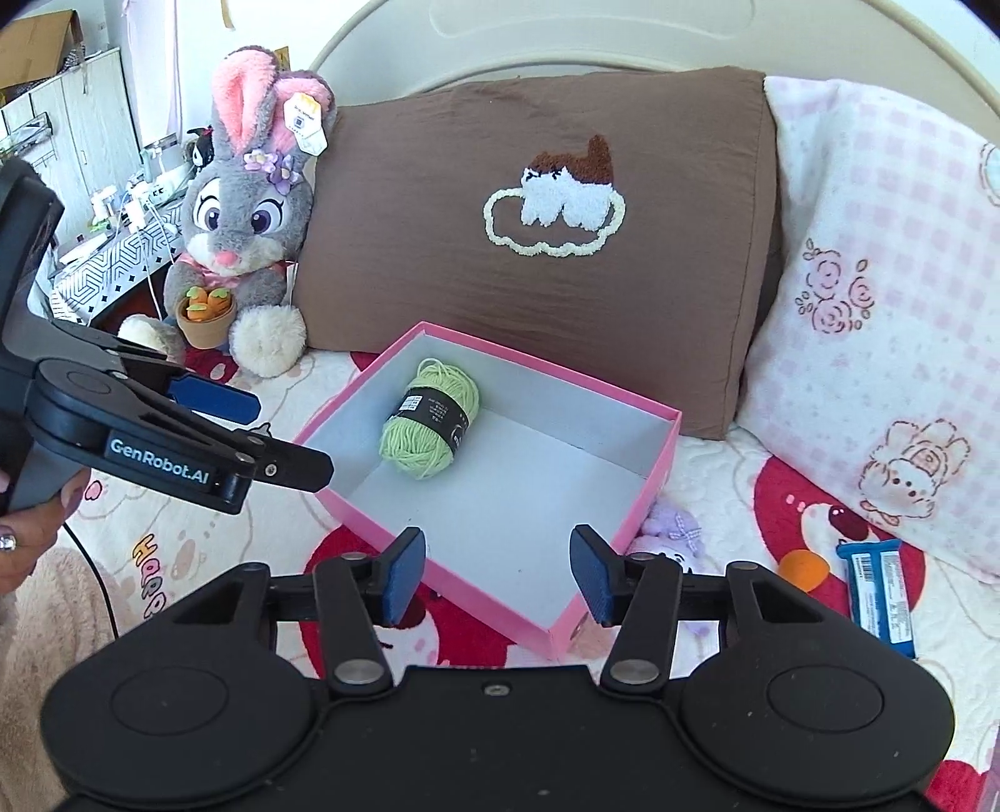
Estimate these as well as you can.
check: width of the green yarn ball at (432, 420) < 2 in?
No.

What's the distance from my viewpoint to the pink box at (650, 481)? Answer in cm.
Close to 32.1 cm.

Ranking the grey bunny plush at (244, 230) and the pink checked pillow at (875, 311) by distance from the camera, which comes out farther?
The grey bunny plush is the farther one.

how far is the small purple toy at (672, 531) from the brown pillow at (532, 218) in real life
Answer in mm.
Approximately 311 mm.

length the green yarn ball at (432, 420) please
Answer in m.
Best guess, 0.122 m.

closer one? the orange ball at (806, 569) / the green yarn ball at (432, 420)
Should be the orange ball.

